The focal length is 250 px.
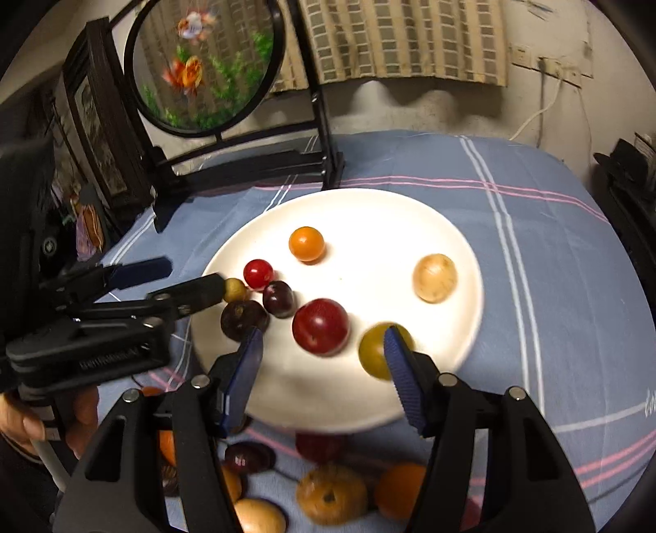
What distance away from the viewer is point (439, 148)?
0.358 m

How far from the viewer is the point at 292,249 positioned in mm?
246

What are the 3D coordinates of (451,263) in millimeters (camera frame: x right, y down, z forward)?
(99, -3, 180)

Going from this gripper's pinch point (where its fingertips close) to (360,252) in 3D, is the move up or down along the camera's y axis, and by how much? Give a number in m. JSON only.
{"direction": "up", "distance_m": 0.052}

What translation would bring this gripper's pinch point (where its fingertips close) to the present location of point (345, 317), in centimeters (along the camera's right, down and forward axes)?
(1.3, -0.3, 4.1)

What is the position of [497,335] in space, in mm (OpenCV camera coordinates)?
(137, 53, 161)

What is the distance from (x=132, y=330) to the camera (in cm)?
7.7

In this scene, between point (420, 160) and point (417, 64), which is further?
point (417, 64)

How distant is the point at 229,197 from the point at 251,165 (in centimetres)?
7.1

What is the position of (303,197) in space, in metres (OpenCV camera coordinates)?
(-0.026, -0.085, 0.296)

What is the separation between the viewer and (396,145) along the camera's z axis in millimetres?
394

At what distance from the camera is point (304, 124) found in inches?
12.03

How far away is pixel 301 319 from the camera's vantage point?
0.568ft

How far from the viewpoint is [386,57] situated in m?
0.570

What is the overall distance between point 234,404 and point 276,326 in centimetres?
14.3

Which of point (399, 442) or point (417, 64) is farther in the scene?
point (417, 64)

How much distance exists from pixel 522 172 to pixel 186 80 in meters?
0.530

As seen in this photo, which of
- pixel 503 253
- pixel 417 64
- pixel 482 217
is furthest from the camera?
pixel 417 64

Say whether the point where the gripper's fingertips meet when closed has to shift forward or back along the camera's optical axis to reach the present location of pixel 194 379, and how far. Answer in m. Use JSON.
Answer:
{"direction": "back", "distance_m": 0.057}

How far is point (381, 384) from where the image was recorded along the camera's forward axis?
0.159 m

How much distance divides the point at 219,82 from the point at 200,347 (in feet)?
1.143

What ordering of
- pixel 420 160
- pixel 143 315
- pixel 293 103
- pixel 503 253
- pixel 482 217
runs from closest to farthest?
pixel 143 315 < pixel 503 253 < pixel 482 217 < pixel 420 160 < pixel 293 103

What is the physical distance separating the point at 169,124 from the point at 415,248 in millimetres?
428

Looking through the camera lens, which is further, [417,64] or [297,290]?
[417,64]

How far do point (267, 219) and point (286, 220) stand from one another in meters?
0.023

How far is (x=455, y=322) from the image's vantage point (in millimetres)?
167

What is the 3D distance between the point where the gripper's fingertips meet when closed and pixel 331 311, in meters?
0.040
